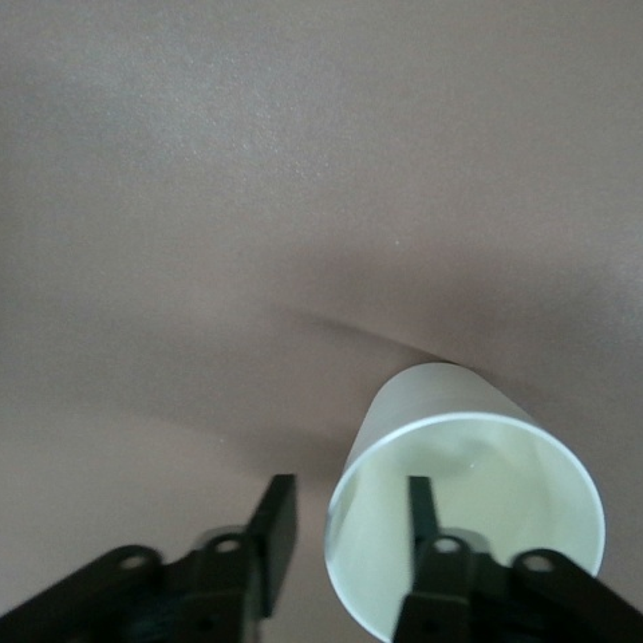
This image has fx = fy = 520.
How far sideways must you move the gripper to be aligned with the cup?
6 cm to the right
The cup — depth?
20 cm
